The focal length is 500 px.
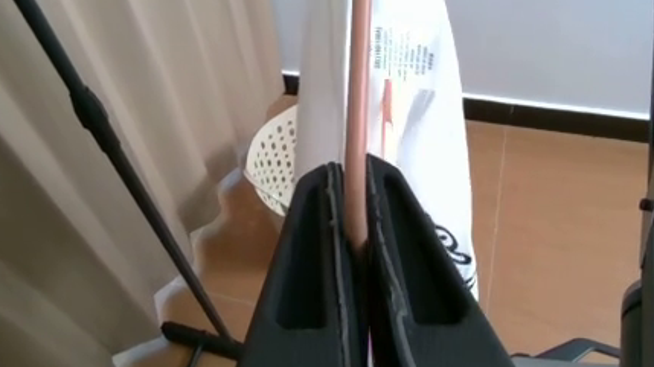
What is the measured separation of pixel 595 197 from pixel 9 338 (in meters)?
1.44

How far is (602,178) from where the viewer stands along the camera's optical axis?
1.44m

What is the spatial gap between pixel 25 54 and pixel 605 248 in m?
1.36

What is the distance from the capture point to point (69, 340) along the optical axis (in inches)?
39.04

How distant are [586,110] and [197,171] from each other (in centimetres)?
113.2

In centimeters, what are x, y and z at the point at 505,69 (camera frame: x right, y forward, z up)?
(51.9, 146.7, 33.3)

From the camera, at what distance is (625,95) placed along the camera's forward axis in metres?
1.40

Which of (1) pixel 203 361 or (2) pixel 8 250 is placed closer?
(2) pixel 8 250

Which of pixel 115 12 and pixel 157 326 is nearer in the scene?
pixel 115 12

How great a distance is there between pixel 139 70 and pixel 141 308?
57.1 cm

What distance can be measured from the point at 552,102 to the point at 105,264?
1300 mm

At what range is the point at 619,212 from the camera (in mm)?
1357

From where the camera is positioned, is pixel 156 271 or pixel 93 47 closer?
pixel 93 47

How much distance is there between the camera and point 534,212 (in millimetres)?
1400

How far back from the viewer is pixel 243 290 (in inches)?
52.84

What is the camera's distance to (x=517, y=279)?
1270 millimetres

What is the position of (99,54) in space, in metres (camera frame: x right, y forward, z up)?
(-0.408, 0.880, 0.233)

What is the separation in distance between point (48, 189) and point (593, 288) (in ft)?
4.04

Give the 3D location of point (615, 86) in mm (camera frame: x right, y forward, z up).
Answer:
(795, 1391, 269)

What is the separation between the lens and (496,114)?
1.59 metres

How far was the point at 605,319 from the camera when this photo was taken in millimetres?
1167
